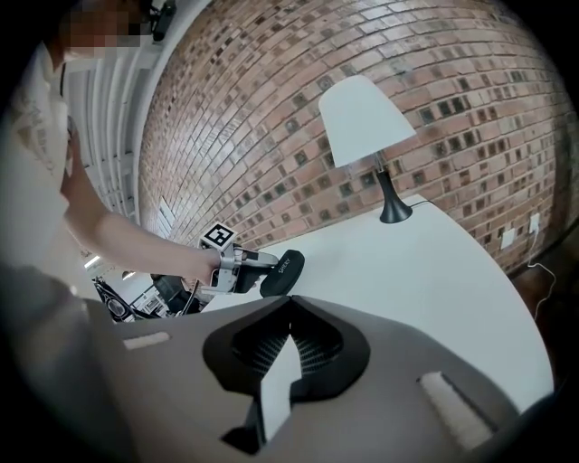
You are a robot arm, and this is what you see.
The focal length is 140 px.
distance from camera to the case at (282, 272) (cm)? 31.5 centimetres from the camera.
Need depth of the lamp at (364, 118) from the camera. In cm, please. The camera is 20.3 centimetres from the lamp at (364, 118).
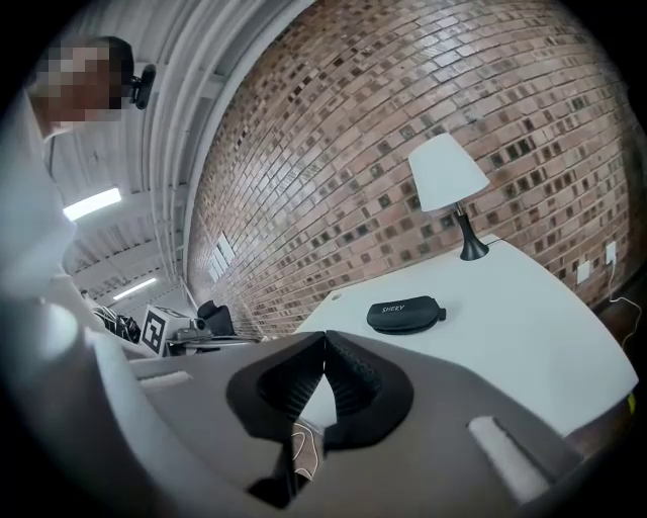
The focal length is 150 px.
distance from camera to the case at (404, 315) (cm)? 27.8 centimetres from the camera.
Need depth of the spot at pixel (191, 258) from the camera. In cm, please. The camera is 260.5 centimetres from the spot at pixel (191, 258).
